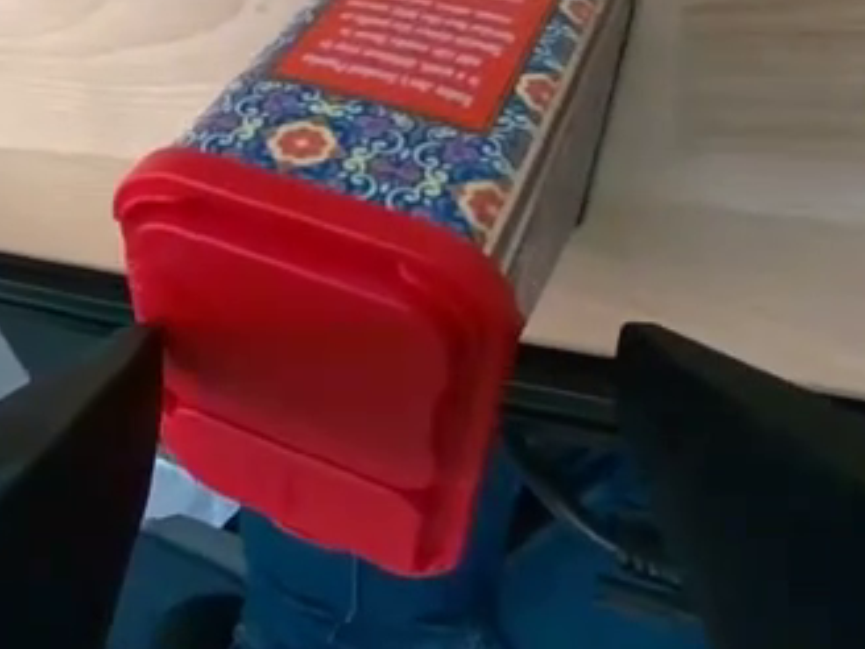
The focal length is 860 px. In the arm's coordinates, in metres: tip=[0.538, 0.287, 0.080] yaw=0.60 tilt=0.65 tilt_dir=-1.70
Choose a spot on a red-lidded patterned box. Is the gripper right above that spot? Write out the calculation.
Red-lidded patterned box: at (378, 238)
Going straight down, the gripper lands at: (407, 354)
Offset right in the picture: about -0.002 m
Offset up in the picture: about 0.029 m
Picture right, in the arm's axes = (cos(yaw), sin(yaw)) = (cos(0.60), sin(0.60)) = (0.825, 0.565)
Picture up, in the arm's axes = (-sin(yaw), cos(yaw)) = (-0.565, 0.825)
Move = offset right * picture right + offset up * picture up = -0.002 * (0.825, 0.565) + 0.029 * (-0.565, 0.825) = (-0.018, 0.023) m
New position = tip + move = (0.538, 0.287) + (-0.018, 0.023) = (0.520, 0.310) m
Distance to move = sqrt((-0.018)^2 + 0.023^2) = 0.029 m
Lined up (within 0.02 m)? 0.029 >= 0.02, so no
